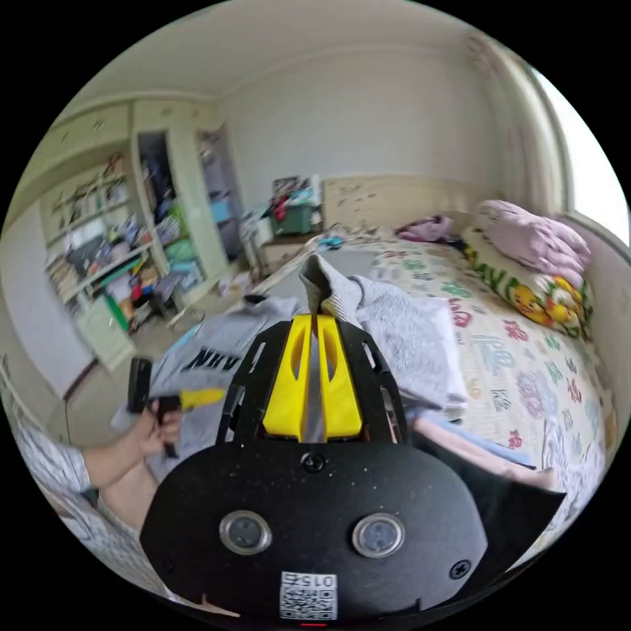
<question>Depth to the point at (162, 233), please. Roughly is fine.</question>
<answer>Approx. 1.7 m.</answer>
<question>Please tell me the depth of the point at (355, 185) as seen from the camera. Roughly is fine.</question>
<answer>Approx. 1.8 m.</answer>
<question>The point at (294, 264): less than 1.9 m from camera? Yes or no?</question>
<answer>Yes.</answer>
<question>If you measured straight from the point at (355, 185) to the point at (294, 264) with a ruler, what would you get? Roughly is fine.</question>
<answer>Approx. 1.4 m.</answer>
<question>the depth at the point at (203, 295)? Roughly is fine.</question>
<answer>Approx. 2.4 m.</answer>
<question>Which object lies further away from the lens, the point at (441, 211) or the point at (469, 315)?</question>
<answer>The point at (441, 211).</answer>
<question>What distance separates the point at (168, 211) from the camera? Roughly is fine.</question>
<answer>Approx. 1.7 m.</answer>
